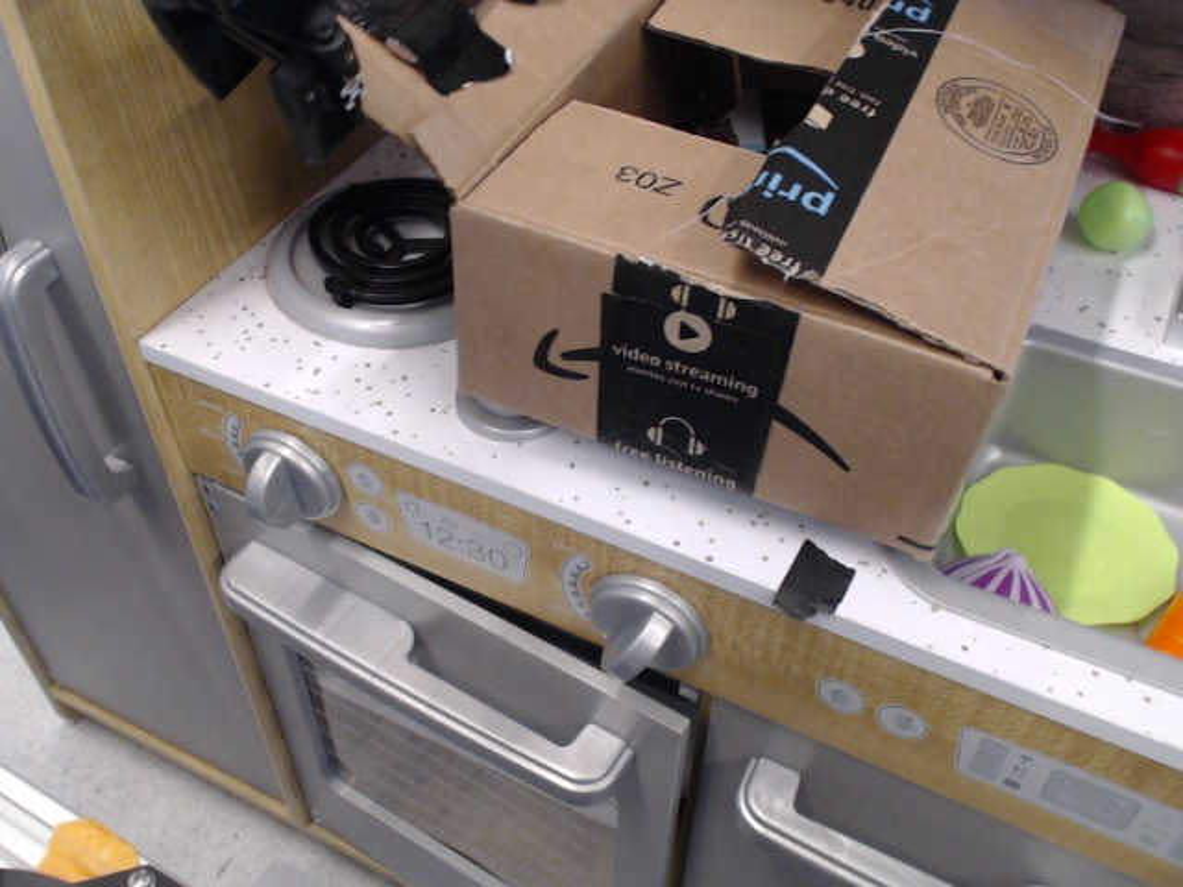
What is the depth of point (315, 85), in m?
0.373
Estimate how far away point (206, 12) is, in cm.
36.9
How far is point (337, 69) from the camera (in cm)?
35.8
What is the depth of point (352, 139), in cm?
41.4
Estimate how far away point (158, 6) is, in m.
0.392
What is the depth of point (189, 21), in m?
0.398
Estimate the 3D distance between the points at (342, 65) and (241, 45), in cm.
6.0
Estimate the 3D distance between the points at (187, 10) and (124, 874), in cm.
28.7
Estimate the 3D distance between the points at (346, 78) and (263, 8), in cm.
3.5
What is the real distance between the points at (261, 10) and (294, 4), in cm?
1.1
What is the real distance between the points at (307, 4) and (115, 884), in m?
0.270
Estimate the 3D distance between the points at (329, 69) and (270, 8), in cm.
3.4
